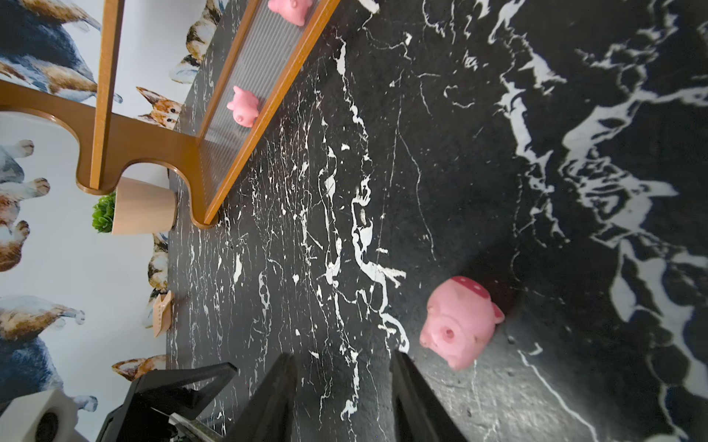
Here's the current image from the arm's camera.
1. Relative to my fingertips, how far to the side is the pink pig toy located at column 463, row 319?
For the pink pig toy located at column 463, row 319: 5.6 centimeters right.
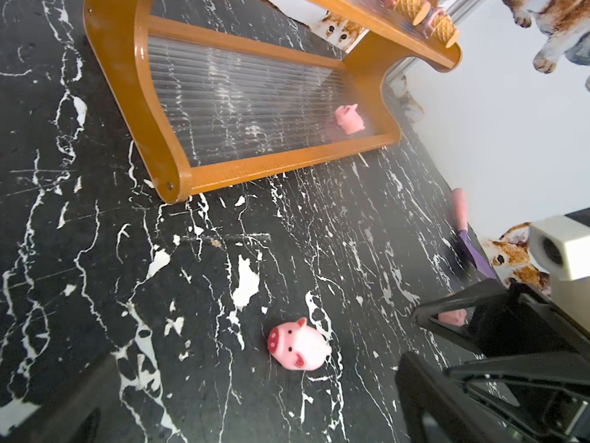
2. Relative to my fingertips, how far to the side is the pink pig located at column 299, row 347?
For the pink pig located at column 299, row 347: 2.9 centimeters right.
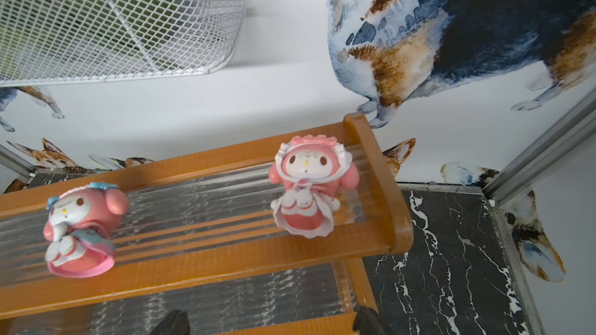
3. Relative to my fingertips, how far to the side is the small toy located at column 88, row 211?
For the small toy located at column 88, row 211: 12.7 centimeters left.
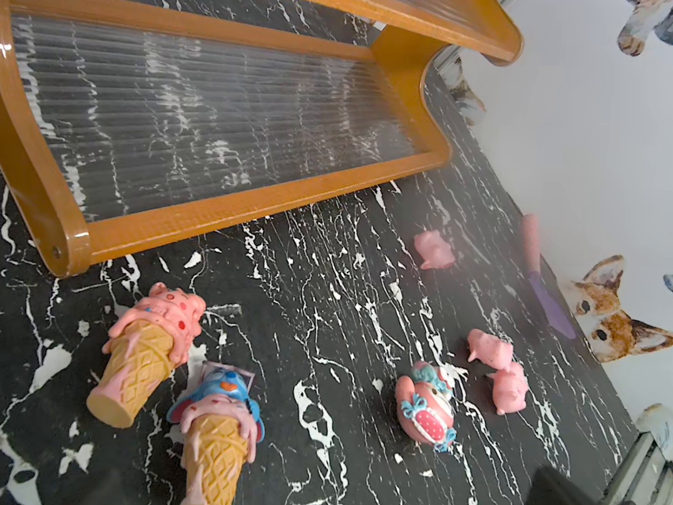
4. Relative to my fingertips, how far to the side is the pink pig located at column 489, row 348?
For the pink pig located at column 489, row 348: 15.9 centimeters right.
